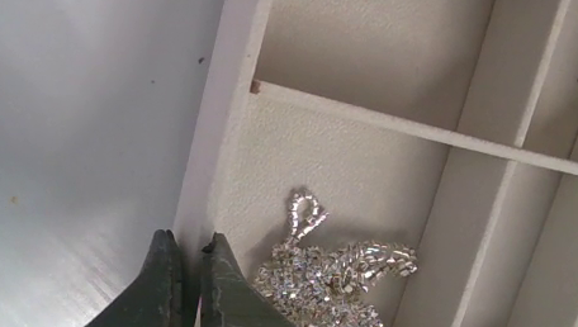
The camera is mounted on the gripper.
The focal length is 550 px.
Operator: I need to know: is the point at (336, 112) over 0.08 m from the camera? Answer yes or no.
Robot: yes
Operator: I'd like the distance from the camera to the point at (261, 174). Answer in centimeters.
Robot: 16.5 cm
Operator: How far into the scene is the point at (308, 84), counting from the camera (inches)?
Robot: 6.4 in
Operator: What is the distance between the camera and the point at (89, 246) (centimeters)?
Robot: 15.4 cm
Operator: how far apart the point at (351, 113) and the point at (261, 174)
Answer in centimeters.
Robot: 3.2 cm
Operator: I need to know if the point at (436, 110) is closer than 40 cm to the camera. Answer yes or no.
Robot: yes
